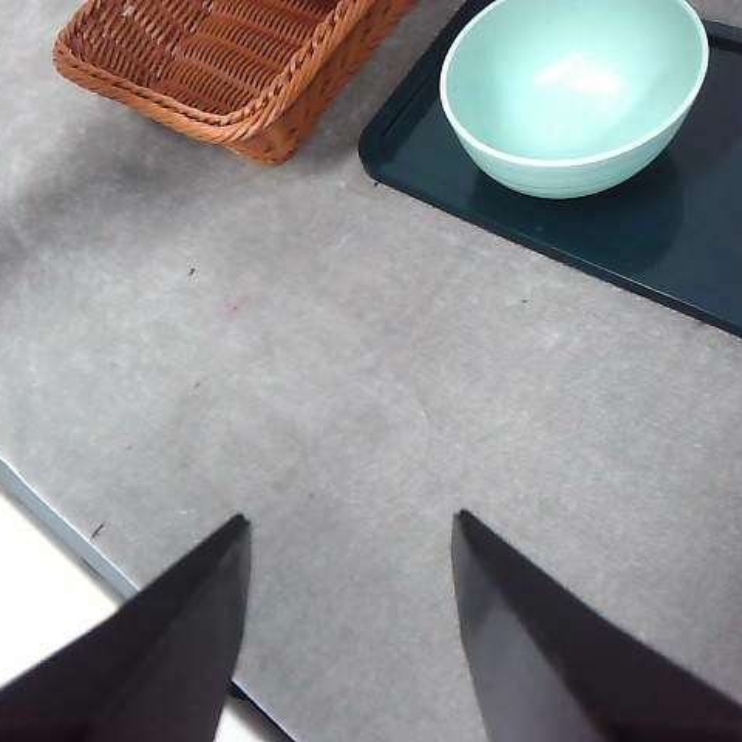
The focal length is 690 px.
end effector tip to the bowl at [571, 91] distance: 33.8 cm.
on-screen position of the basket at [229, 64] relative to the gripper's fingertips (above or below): Above.
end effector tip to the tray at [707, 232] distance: 28.8 cm.
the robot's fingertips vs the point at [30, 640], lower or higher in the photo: Higher.
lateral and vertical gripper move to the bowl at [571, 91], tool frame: 12.1 cm to the right; 7.5 cm up.
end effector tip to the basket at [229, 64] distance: 43.4 cm.
